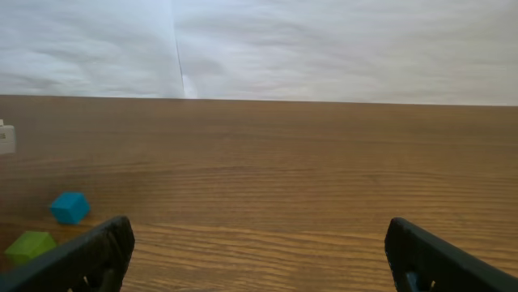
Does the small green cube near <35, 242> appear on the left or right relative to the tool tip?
left
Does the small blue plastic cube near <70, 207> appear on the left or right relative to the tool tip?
left
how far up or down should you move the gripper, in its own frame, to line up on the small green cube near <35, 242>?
down 13.4 centimeters
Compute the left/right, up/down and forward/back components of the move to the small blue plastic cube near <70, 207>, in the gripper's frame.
left 22.5 centimeters, down 13.5 centimeters and forward 16.5 centimeters
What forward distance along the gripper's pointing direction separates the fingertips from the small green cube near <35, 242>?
11.1 centimeters
